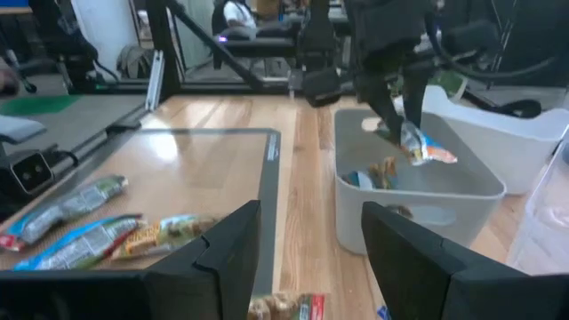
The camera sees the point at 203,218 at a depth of 0.298 m.
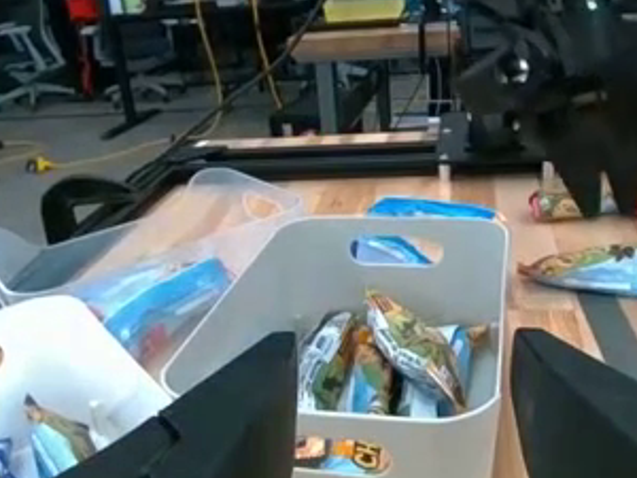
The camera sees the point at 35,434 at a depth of 0.331 m.
